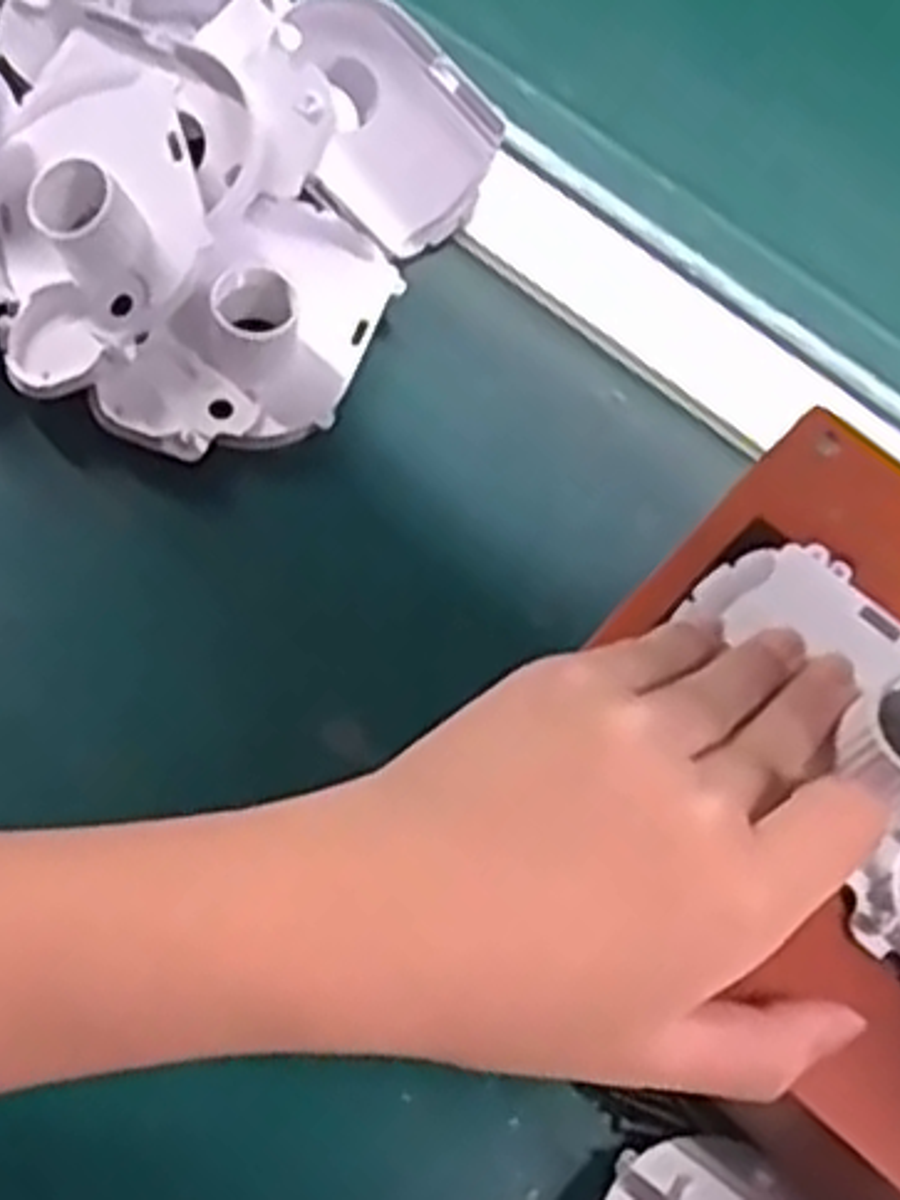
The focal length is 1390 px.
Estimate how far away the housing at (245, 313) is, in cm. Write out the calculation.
Endpoints: (350, 223), (161, 453)
Real size ≈ 9.2 cm
Size in the image = √((350 − 161)² + (453 − 223)²) = 298 px
Depth = focal length × real size / size in the image = 1390 × 9.2 / 298 = 42.9 cm
